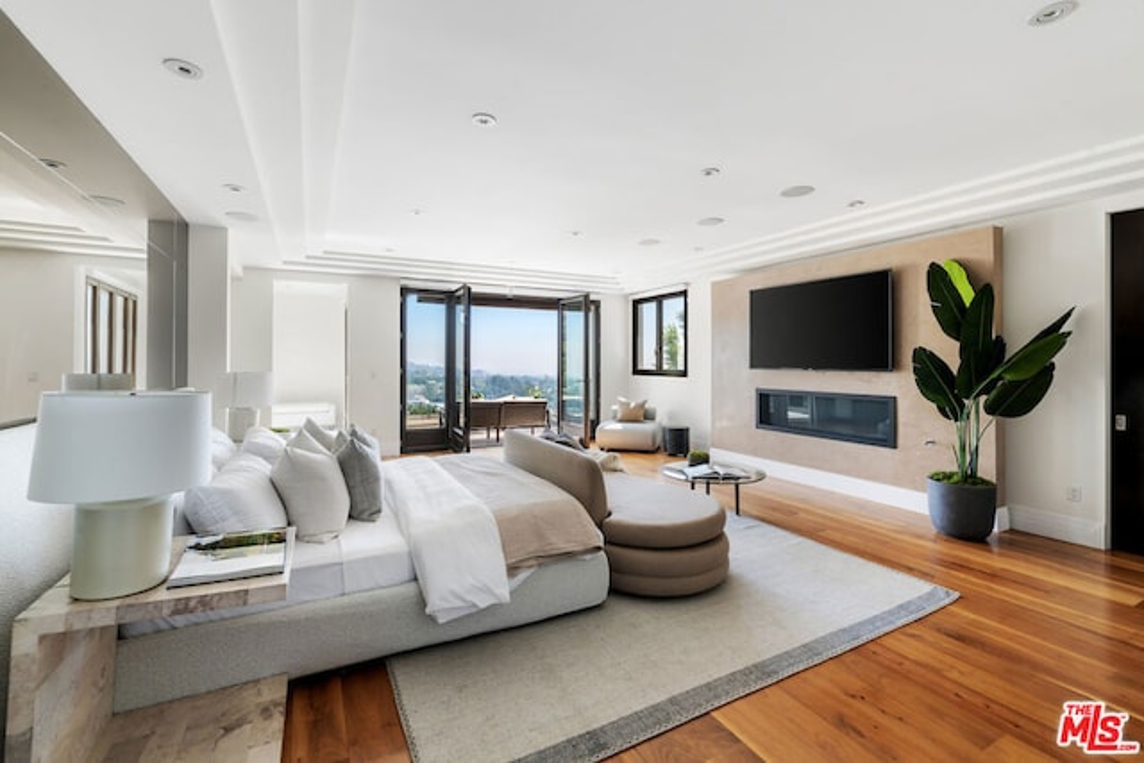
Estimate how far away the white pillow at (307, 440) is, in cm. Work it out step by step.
Opposite edges: (287, 440), (330, 452)
Real size ≈ 24.2 cm
Apparent size = √((330 - 287)² + (452 - 440)²) = 45 px
Focal length ≈ 520 px
Distance from the camera = focal length × real size / apparent size = 520 × 24.2 / 45 = 279.6 cm
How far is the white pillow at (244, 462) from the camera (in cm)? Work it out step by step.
Opposite edges: (221, 466), (272, 467)
Real size ≈ 25.9 cm
Apparent size = √((272 - 221)² + (467 - 466)²) = 51 px
Distance from the camera = focal length × real size / apparent size = 520 × 25.9 / 51 = 264.1 cm
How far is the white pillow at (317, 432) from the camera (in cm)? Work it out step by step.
Opposite edges: (301, 425), (338, 443)
Real size ≈ 24.5 cm
Apparent size = √((338 - 301)² + (443 - 425)²) = 41 px
Distance from the camera = focal length × real size / apparent size = 520 × 24.5 / 41 = 310.7 cm
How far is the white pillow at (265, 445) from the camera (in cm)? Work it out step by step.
Opposite edges: (244, 436), (283, 452)
Real size ≈ 25.2 cm
Apparent size = √((283 - 244)² + (452 - 436)²) = 42 px
Distance from the camera = focal length × real size / apparent size = 520 × 25.2 / 42 = 312.0 cm
